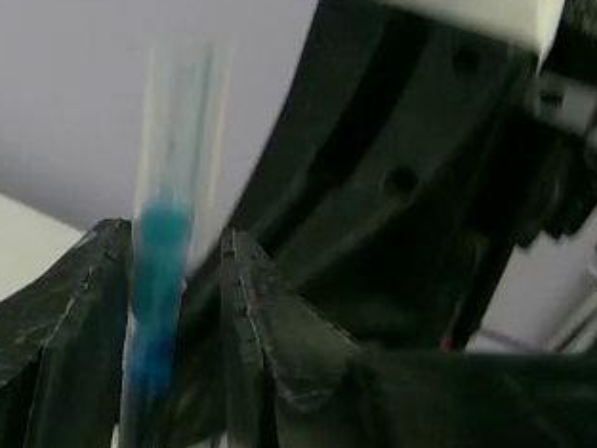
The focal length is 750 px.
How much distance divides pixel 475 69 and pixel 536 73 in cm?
2.1

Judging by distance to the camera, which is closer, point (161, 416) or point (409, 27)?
point (161, 416)

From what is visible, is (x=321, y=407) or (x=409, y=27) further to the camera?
(x=409, y=27)

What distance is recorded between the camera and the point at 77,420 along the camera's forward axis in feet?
0.328

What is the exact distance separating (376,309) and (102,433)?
0.288 ft

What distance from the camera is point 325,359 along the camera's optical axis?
0.277 feet

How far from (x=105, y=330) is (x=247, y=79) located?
0.618m

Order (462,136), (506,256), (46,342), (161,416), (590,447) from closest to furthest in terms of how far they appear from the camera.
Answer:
(590,447)
(46,342)
(161,416)
(462,136)
(506,256)

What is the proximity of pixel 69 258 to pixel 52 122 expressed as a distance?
693 millimetres

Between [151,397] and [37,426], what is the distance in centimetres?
7.6

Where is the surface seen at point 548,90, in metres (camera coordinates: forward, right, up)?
(0.196, 0.062, 0.034)

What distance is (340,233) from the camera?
0.174m

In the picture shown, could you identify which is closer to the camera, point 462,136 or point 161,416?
point 161,416

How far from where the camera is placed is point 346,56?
0.193 meters

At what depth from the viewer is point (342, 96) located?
190 mm

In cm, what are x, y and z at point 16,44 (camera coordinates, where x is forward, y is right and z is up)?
(72.8, -28.9, 18.3)

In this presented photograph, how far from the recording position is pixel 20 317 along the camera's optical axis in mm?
93

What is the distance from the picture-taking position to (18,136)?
2.557 ft

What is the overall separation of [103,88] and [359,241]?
2.045 ft

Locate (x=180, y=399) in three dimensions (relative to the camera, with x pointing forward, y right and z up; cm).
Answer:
(15.4, -2.4, -3.6)

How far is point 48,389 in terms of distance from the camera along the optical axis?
8.1cm

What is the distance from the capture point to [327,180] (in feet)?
0.611

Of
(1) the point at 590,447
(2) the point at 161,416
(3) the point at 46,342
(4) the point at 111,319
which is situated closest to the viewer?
(1) the point at 590,447
